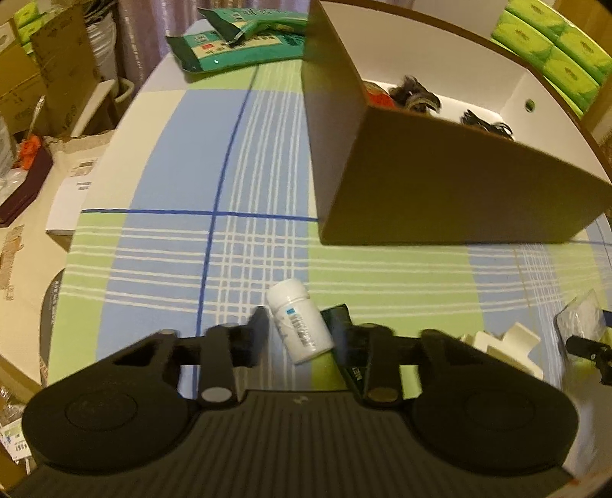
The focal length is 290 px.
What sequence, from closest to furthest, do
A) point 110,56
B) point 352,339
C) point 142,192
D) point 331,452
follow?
point 331,452 < point 352,339 < point 142,192 < point 110,56

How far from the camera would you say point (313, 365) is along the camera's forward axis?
0.168m

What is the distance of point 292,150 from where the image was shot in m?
0.249

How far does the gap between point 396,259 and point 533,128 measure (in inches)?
12.98

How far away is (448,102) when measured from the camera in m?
0.334

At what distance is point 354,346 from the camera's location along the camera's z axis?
96 mm

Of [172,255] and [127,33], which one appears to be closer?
[172,255]

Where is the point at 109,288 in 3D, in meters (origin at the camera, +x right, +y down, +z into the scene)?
(-0.138, 0.031, 0.171)

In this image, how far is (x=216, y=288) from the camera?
0.604 ft

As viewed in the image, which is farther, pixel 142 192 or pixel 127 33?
pixel 127 33

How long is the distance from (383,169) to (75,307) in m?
0.225

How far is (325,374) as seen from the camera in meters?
0.166

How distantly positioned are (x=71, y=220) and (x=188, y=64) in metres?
0.246

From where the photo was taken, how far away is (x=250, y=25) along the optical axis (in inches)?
11.38

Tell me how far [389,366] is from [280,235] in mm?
149

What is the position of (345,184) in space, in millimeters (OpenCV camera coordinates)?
(23, -33, 149)

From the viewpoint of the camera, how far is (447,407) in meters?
0.052

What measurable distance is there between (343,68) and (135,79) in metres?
1.581

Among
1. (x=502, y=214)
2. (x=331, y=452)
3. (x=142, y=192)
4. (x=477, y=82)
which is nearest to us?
(x=331, y=452)

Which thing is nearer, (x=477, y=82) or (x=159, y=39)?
(x=477, y=82)

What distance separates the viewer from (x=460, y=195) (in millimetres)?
158

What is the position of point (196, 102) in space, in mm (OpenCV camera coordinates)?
(-114, -155, 267)
